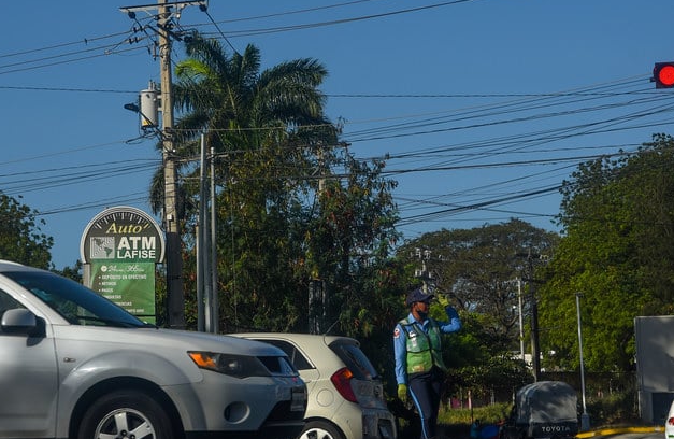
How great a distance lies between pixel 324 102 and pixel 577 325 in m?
33.6

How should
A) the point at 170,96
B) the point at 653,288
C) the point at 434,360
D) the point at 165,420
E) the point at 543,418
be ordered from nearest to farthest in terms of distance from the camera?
the point at 165,420
the point at 434,360
the point at 170,96
the point at 543,418
the point at 653,288

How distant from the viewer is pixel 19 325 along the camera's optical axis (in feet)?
29.6

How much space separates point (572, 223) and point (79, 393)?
68.3 metres

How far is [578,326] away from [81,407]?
204 ft

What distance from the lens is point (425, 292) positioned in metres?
12.8

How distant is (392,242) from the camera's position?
129 ft

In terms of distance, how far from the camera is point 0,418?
360 inches

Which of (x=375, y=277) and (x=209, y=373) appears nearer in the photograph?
(x=209, y=373)

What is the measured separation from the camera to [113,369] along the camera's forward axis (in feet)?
29.8

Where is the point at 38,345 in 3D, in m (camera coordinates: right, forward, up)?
(-2.06, 9.21, -0.87)

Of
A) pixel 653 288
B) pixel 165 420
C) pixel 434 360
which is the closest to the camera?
pixel 165 420

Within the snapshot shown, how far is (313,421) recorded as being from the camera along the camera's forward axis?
14.0m

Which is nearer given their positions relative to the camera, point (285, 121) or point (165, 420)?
point (165, 420)

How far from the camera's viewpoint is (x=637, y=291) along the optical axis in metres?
72.0

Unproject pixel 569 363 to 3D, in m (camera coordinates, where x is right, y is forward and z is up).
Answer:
(13.21, 76.78, -8.17)

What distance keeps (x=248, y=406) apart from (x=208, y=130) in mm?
33630

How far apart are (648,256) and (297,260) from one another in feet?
124

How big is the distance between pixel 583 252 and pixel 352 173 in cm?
3793

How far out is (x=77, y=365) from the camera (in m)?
9.13

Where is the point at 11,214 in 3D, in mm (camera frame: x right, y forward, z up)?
(-13426, 55036, 200)

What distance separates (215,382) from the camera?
30.3ft

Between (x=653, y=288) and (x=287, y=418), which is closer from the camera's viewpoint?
(x=287, y=418)
